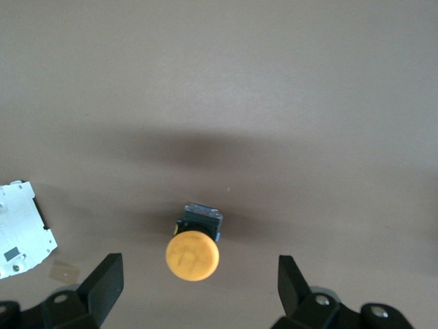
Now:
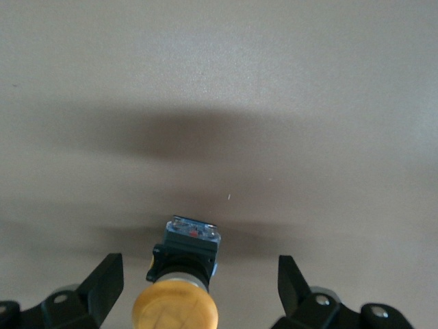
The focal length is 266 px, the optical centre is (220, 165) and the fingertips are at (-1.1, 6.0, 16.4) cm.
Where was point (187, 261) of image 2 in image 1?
[199, 226]
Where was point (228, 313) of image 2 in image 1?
[227, 273]
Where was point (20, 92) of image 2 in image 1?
[89, 119]
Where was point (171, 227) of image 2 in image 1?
[188, 208]
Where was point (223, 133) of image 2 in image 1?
[225, 147]
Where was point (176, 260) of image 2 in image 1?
[192, 226]
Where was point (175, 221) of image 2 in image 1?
[191, 205]
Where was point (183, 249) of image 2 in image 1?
[197, 221]
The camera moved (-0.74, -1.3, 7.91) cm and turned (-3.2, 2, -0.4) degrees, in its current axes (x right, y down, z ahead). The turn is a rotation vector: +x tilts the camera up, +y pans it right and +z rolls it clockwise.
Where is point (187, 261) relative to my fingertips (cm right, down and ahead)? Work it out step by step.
Same point in image 1: (199, 226)
Lens distortion: small
Without the rotation = (199, 226) rotated by (3.2, -2, 0.4) degrees = (190, 211)
Disparity in y = 211 - 261 = -50 px
Pixels from centre = 211 - 165 = 46 px
Depth = (focal length * move down - pixels from centre * move ahead) / disparity = (266 * (-1.3) - 46 * 7.91) / (-50) = (-345.8 - 363.86) / (-50) = -709.66 / (-50) = 14.2 cm
Right of the camera = (x - centre x) * depth / focal length = (187 - 220) * 14.2 / 266 = -1.8 cm
Down from the camera = (y - centre y) * depth / focal length = (261 - 165) * 14.2 / 266 = 5.1 cm
From the fingertips = (right, down, depth) - fingertips = (-1.8, 5.1, 14.2) - (-1.1, 6.0, 16.4) = (-0.7, -0.9, -2.2) cm
Would the fingertips close on that exact spot? maybe
